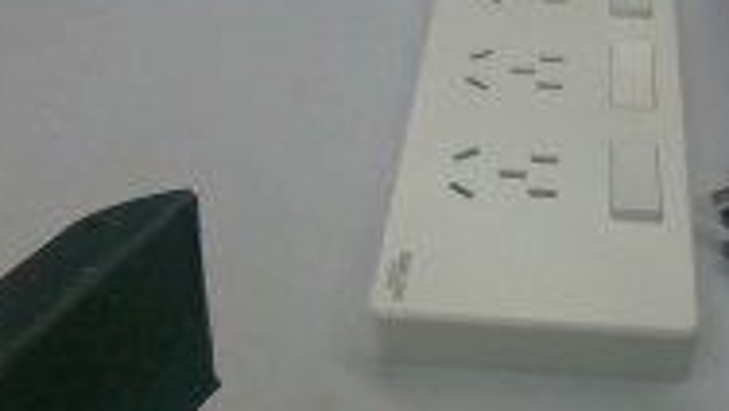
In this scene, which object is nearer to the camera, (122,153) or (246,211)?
(246,211)

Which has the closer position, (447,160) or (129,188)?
(447,160)

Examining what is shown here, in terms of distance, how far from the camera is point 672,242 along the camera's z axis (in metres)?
0.22

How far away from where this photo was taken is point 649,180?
0.23m

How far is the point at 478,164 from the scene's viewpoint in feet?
0.81

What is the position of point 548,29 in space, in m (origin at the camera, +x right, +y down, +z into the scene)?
(0.063, -0.060, 0.280)

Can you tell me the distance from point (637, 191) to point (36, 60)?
0.23 m

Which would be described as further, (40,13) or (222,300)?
(40,13)

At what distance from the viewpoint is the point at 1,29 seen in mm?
354

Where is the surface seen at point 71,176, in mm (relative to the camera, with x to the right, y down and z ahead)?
(-94, -10, 299)

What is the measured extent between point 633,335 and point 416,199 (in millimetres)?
72

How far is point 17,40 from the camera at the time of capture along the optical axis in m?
0.35

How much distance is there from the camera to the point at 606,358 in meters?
0.22

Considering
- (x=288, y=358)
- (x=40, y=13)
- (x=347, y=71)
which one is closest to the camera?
(x=288, y=358)

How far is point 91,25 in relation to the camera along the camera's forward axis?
350 mm

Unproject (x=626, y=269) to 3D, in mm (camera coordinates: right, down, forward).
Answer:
(70, 17, 217)

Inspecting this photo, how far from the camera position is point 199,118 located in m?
0.31

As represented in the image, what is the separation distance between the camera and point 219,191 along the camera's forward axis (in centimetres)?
28.6

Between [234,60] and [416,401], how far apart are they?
15.7cm

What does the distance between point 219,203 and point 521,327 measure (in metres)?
0.11

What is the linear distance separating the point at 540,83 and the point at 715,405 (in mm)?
111

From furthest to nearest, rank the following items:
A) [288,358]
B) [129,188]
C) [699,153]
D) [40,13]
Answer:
[40,13] > [129,188] > [699,153] > [288,358]

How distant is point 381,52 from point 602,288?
0.14 m
